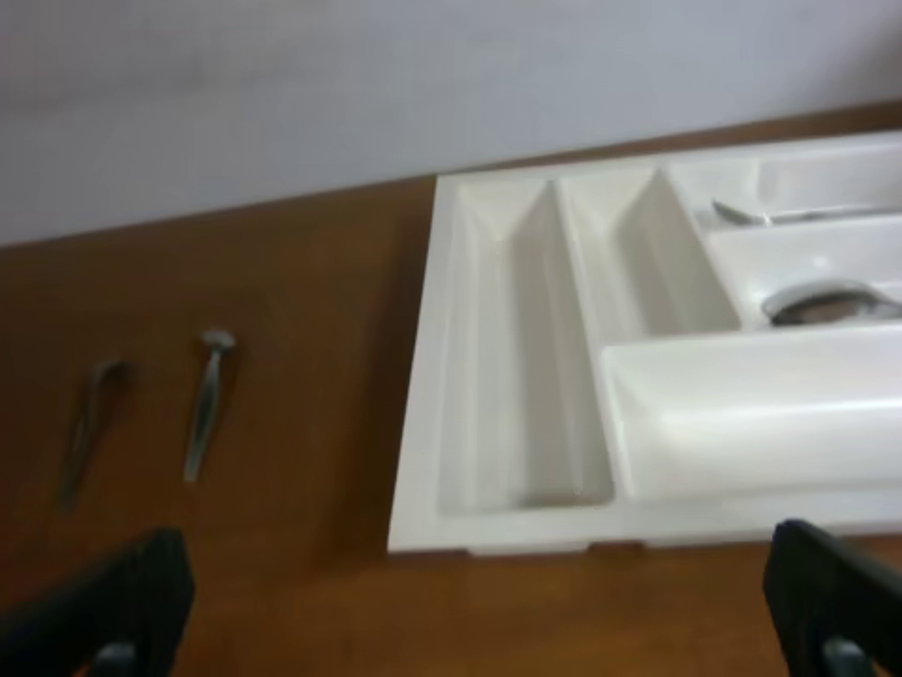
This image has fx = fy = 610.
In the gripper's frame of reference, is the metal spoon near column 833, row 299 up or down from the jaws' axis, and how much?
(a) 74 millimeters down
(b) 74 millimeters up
a
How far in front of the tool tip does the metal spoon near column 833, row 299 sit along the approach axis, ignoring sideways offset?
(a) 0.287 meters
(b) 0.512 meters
a
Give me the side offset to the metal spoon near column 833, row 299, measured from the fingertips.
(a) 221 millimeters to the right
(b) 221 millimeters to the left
a
